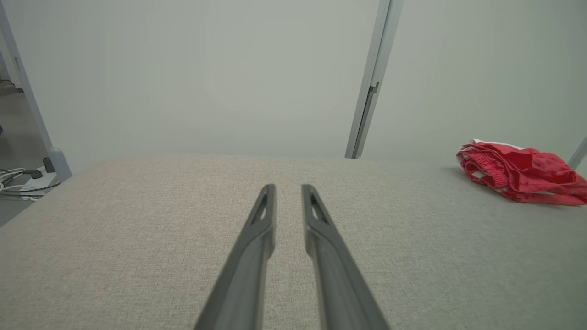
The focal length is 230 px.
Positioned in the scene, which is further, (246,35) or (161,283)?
(246,35)

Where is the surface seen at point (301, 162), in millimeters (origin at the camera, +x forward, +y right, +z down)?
(441, 17, 6)

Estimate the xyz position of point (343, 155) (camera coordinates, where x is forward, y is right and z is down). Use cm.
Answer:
(79.4, 17.9, -1.6)

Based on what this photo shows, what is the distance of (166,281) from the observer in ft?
0.650

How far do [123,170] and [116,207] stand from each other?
0.120 metres

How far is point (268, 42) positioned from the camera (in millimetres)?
596

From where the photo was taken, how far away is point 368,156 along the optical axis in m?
0.820

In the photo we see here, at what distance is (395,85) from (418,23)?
0.579 ft

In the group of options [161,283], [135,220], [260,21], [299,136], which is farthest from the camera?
[299,136]

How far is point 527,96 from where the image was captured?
0.756 m

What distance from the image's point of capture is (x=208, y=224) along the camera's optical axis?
26.4cm

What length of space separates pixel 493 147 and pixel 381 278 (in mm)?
358

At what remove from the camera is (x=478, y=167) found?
0.416 m

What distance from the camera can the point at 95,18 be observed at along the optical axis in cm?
50.2

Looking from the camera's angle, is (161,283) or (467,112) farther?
(467,112)

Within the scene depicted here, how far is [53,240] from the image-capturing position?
0.756 ft

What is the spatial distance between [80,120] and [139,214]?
0.542 m

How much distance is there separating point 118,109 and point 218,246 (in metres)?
0.594

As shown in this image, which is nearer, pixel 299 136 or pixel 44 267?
pixel 44 267

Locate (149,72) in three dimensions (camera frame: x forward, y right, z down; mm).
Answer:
(580, -374, -231)

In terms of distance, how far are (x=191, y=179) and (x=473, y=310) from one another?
1.237 ft

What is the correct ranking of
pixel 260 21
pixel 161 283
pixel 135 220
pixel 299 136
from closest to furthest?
pixel 161 283
pixel 135 220
pixel 260 21
pixel 299 136

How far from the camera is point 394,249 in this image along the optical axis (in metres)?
0.250
